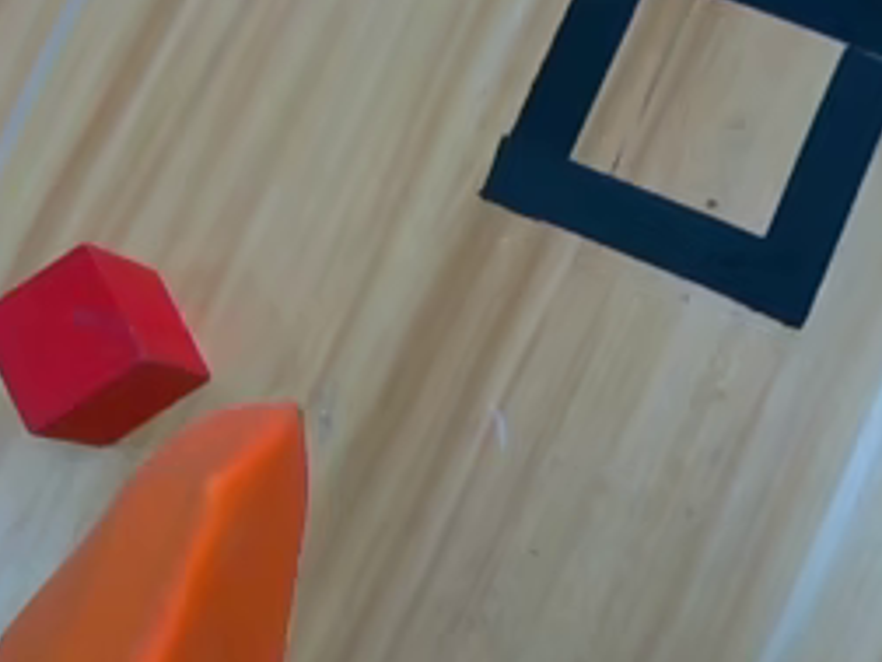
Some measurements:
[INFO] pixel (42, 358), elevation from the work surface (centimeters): 4.1
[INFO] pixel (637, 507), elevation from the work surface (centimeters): 0.0
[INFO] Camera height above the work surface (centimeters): 38.5
